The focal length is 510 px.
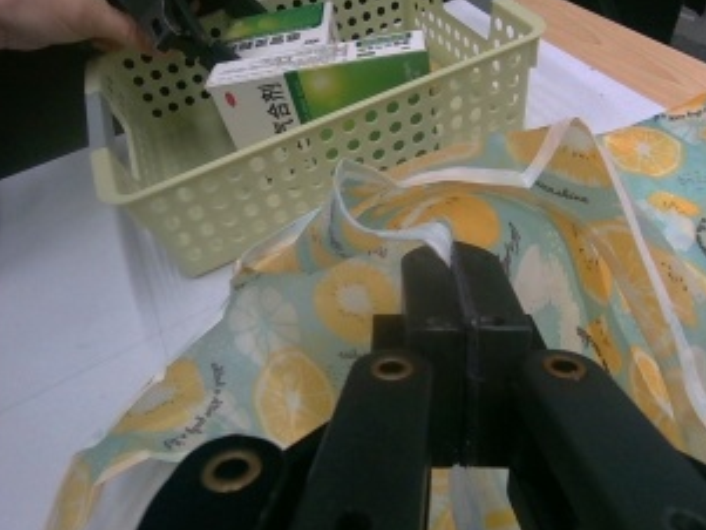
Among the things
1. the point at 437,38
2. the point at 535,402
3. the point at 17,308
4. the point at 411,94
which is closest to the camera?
the point at 535,402

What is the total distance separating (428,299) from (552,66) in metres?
0.42

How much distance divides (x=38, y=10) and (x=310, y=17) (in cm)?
17.9

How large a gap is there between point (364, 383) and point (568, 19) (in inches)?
21.92

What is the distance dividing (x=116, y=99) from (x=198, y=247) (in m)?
0.17

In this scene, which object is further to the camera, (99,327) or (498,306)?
(99,327)

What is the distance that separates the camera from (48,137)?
54.7cm

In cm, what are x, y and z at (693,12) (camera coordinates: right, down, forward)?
(110.8, -82.4, 154.3)

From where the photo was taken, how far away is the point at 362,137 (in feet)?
1.05

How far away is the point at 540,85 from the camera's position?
0.42 meters

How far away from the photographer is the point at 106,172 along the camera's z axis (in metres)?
0.31

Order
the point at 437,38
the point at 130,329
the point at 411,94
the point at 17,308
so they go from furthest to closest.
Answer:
1. the point at 437,38
2. the point at 17,308
3. the point at 130,329
4. the point at 411,94

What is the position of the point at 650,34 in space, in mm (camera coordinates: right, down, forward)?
(797, -619, 1279)

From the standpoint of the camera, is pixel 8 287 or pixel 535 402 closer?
pixel 535 402

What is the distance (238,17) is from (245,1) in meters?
0.01

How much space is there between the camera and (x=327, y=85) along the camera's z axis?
1.067ft

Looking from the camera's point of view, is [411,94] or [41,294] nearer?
[411,94]

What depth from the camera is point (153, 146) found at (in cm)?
46.1

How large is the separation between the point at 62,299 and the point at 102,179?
11.3cm

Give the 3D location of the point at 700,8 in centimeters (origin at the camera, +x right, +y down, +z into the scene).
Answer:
(111.7, -82.9, 152.1)

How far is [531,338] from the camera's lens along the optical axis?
0.08 metres

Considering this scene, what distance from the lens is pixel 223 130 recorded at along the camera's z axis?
0.46m

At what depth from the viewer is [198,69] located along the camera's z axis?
456mm
